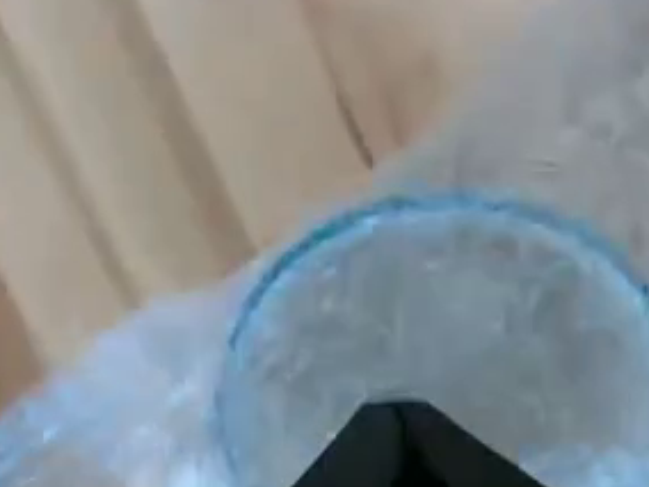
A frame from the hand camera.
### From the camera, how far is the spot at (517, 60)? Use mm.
219 millimetres

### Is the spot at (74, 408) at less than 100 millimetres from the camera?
No

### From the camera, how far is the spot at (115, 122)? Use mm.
243 millimetres

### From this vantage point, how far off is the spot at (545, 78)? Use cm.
21.9 centimetres

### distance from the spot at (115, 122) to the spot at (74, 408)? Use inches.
4.0 inches

